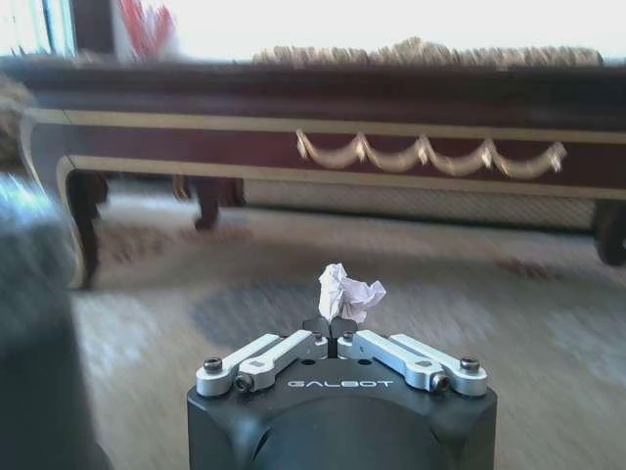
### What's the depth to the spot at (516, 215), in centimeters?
177.5 centimeters

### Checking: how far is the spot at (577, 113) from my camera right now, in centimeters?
61.9 centimeters

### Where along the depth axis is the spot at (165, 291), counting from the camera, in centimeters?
95.2 centimeters

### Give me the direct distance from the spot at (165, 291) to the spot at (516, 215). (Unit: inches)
62.1 inches

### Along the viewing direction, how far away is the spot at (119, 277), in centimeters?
102.6 centimeters

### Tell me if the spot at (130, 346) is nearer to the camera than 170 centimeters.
Yes

